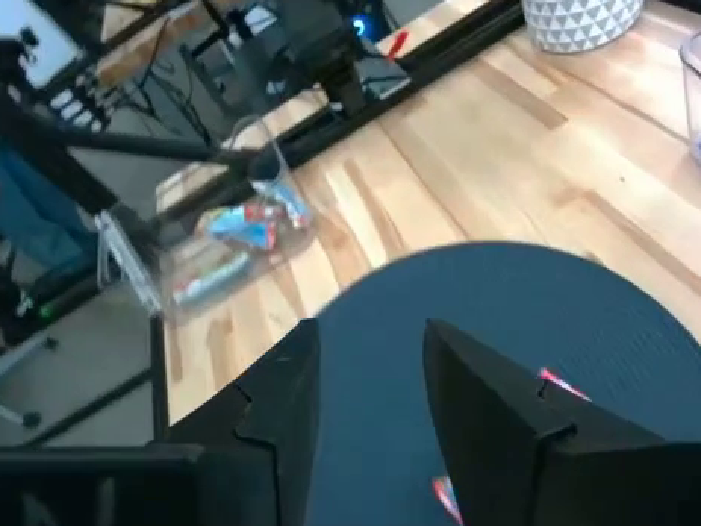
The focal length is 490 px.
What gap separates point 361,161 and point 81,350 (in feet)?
6.282

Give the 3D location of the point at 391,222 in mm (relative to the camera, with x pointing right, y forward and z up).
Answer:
(46, 564, 47)

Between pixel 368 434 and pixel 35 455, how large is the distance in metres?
0.410

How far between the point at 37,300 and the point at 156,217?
0.239 m

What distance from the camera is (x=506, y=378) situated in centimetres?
7.8

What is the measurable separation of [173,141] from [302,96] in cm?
27.2

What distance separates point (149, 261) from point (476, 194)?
0.448 m

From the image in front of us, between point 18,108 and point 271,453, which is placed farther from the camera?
point 18,108

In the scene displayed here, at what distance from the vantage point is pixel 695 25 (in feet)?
1.774

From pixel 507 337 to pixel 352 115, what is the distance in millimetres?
398

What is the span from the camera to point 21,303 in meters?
0.734

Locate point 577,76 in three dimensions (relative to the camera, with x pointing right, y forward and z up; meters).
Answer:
(0.261, 0.571, 0.215)

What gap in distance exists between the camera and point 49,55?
1.622 meters

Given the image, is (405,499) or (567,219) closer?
(405,499)

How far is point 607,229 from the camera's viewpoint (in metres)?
0.443

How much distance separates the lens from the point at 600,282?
16.31 inches

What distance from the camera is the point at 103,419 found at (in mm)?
1771

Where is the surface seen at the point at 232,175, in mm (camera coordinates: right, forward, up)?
(-171, 705, 127)

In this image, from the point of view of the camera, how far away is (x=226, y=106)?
271.2 cm

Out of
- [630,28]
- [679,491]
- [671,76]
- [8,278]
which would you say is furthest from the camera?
[8,278]

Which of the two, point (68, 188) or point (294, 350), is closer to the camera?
point (294, 350)

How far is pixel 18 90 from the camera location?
154.1 cm

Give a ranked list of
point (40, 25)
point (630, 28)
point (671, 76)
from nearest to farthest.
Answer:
point (671, 76)
point (630, 28)
point (40, 25)
